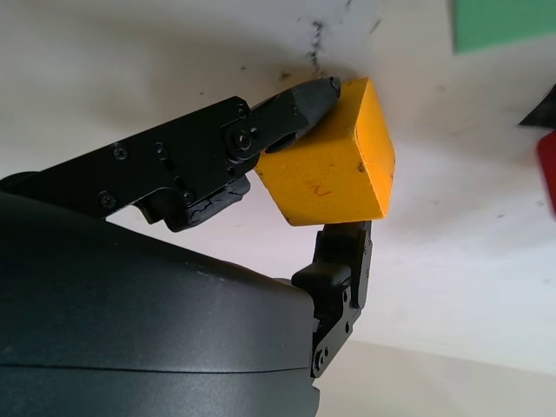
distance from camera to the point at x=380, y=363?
roughly 81.1 centimeters
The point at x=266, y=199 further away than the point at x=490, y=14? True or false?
true
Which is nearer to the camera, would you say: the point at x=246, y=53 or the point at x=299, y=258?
the point at x=246, y=53
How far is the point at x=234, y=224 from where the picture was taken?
roughly 31.6 centimeters
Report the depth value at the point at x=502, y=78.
roughly 14.6 centimeters
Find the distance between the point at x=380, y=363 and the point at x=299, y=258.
roughly 58.9 centimeters
